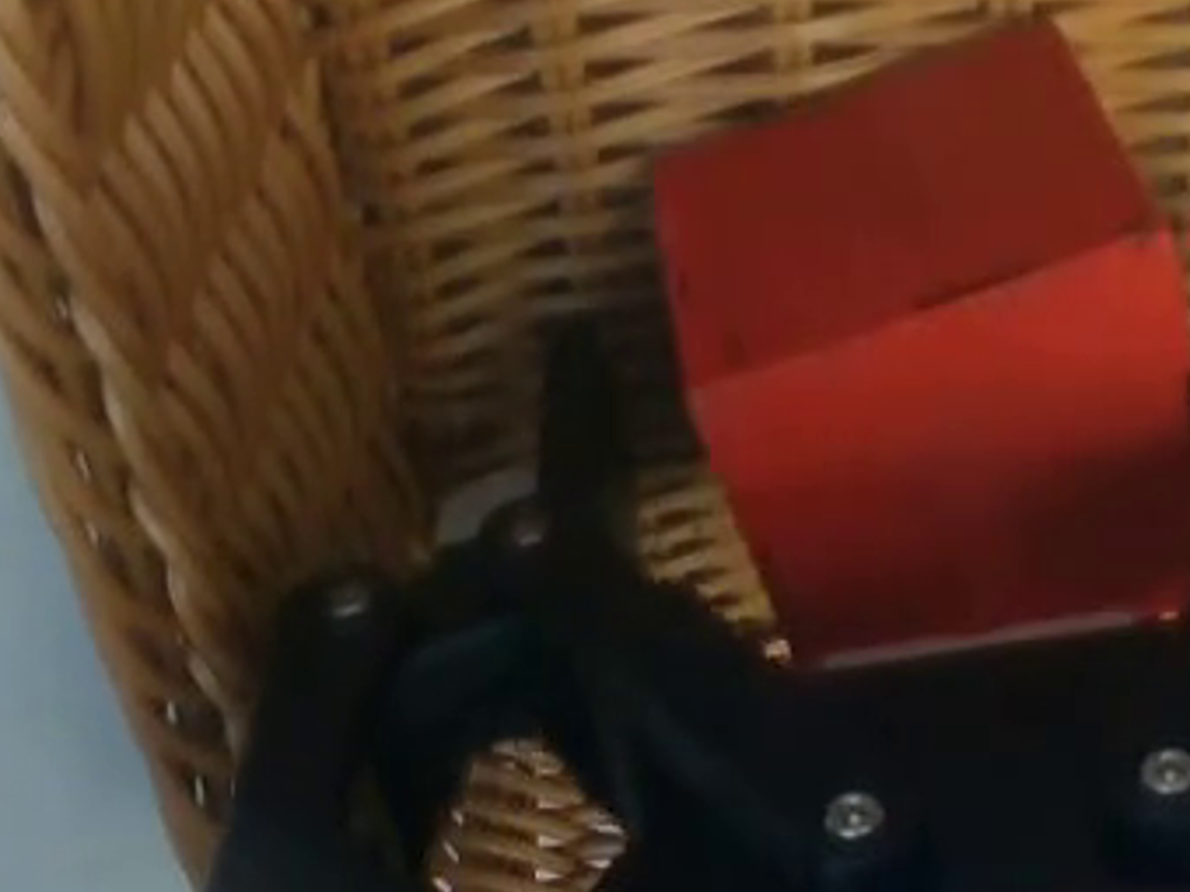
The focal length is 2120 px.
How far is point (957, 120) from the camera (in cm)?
23.0
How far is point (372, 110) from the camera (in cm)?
24.3
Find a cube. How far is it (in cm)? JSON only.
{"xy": [936, 327], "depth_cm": 20.7}
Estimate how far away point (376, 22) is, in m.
0.236
